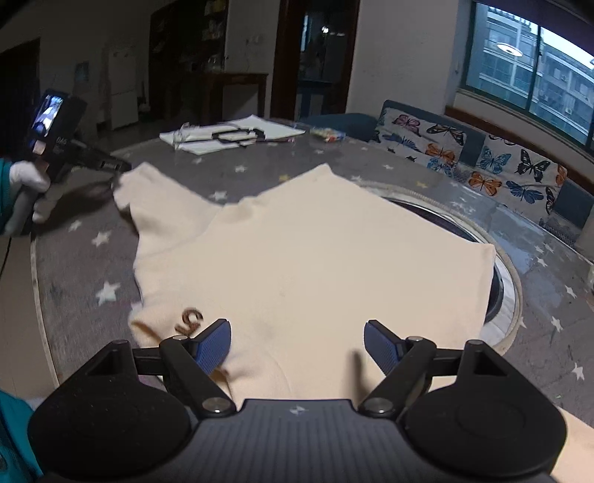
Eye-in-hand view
(1) camera distance: pixel (x=267, y=41) less than the butterfly-print sofa at (x=483, y=159)? Write 1 for yes and 0 for no.
Solution: 0
(2) camera distance: pixel (x=521, y=211) less than pixel (x=312, y=97)? Write 1 for yes and 0 for no.
Solution: 1
(3) camera distance: pixel (x=466, y=120) less than pixel (x=177, y=51)? Write 1 for yes and 0 for no.
Solution: 1
